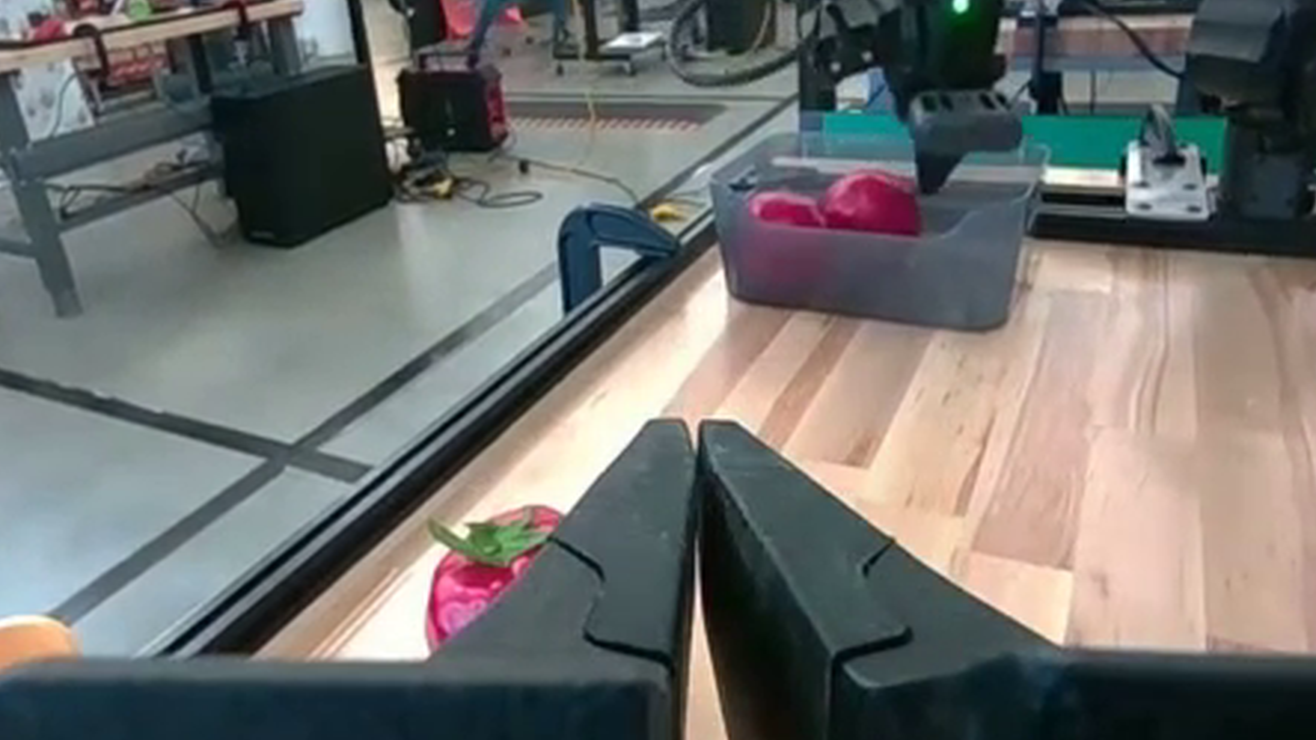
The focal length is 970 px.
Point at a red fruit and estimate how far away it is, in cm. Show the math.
Pixel: (865, 203)
Opposite edges: (824, 197), (919, 205)
Size in the image = √((919 − 824)² + (205 − 197)²) = 95 px
True size ≈ 6.0 cm
Distance = focal length × true size ÷ size in the image = 970 × 6.0 ÷ 95 = 61.3 cm
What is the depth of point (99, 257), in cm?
380.3
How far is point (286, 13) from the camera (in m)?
3.666
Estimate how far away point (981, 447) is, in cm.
45.3
